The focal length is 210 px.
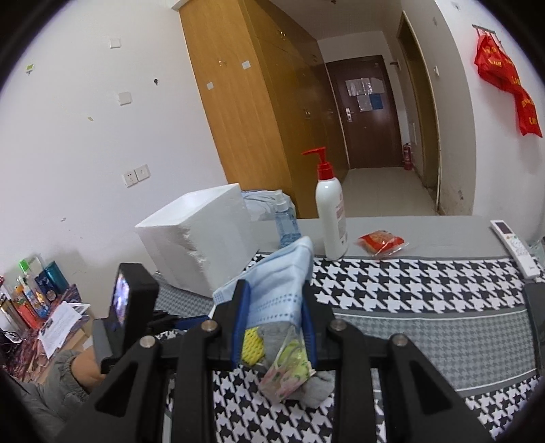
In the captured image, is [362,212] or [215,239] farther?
[362,212]

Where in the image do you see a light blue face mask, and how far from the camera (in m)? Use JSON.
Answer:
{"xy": [279, 289], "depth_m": 0.104}

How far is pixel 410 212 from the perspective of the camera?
70.37 inches

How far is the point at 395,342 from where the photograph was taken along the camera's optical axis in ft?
0.208

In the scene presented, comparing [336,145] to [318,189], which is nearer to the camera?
[318,189]

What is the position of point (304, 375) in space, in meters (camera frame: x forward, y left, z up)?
(0.169, -0.031, -0.142)

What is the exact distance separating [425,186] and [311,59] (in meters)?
2.286

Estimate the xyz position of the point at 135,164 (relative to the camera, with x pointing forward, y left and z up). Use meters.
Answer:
(1.015, 0.828, 0.410)

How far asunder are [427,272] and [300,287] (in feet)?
0.965

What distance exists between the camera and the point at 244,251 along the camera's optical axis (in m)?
0.428

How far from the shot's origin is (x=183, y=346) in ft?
0.211

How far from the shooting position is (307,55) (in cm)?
193.9

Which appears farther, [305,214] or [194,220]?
[305,214]

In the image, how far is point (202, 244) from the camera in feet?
1.077

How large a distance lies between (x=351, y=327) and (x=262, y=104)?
1479 millimetres

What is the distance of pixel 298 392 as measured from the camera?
6.74 inches

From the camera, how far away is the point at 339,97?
2943 mm

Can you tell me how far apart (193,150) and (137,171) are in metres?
0.503
